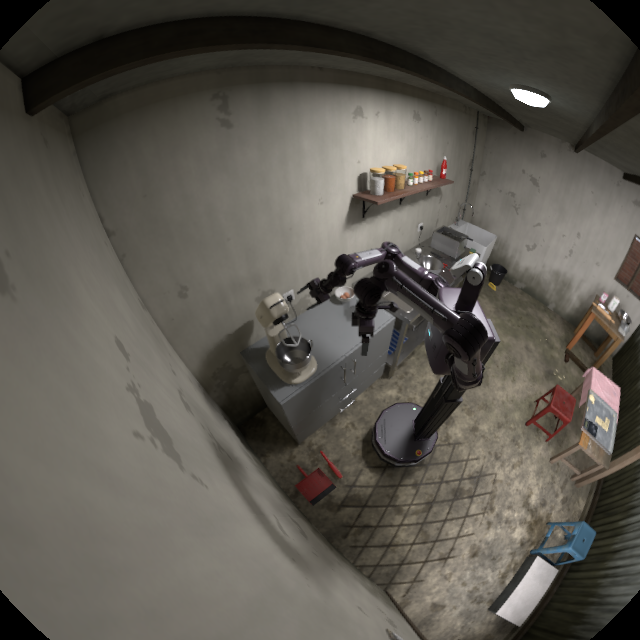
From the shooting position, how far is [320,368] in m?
1.50

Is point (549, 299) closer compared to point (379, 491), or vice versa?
point (379, 491)

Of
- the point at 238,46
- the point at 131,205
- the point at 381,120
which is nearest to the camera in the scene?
the point at 238,46

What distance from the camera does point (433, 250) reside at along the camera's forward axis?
240.4cm

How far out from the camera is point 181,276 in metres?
1.09

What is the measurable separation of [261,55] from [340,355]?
163.1 cm

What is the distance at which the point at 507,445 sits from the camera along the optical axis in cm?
168.3

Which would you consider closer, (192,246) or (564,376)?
(192,246)

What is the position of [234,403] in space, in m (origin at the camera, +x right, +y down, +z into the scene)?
(-0.689, 0.673, 1.880)

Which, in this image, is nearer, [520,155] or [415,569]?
[415,569]

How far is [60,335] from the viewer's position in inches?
8.27

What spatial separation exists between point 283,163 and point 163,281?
835 mm

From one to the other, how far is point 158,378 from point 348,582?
1.12 metres

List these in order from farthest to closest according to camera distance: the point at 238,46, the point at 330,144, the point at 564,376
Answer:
the point at 564,376
the point at 330,144
the point at 238,46

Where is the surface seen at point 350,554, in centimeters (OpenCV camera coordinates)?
(22.4, 171.9, 127.5)

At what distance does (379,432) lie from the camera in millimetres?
1744

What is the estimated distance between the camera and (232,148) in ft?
2.96

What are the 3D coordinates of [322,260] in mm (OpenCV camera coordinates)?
(17, -408, 1698)

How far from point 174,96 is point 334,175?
100.7 cm

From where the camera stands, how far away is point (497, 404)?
6.542ft

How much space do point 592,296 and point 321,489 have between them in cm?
430.2

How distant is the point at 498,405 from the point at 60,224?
10.035 ft

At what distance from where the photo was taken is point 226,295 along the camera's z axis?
1335mm
